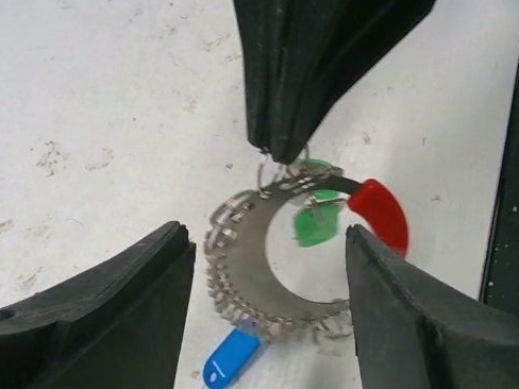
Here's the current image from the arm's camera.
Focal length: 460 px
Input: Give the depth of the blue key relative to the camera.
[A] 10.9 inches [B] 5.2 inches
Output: [A] 10.9 inches
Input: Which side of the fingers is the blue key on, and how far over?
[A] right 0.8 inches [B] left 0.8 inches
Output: [B] left 0.8 inches
